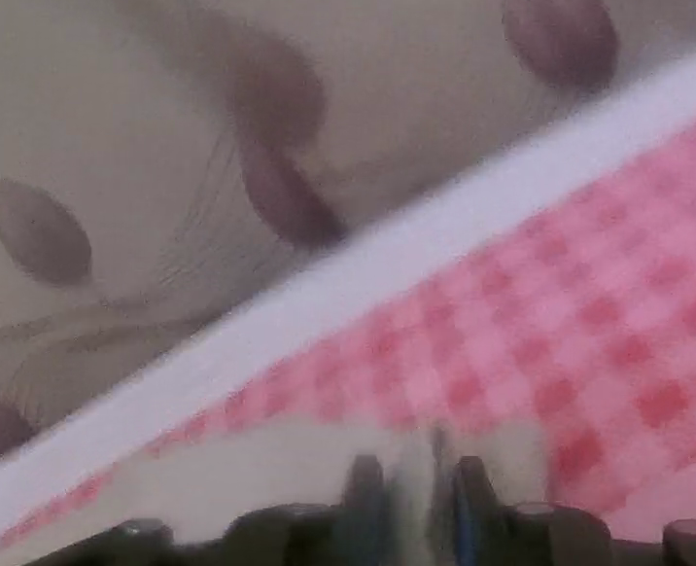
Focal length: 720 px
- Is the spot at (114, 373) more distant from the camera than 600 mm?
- No
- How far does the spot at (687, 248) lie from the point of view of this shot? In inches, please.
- About 8.3 in
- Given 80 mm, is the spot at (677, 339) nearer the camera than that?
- No
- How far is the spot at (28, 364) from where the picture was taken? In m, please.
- About 0.439 m
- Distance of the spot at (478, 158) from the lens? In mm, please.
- About 351 mm
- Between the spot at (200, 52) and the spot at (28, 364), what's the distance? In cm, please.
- About 24.4 cm
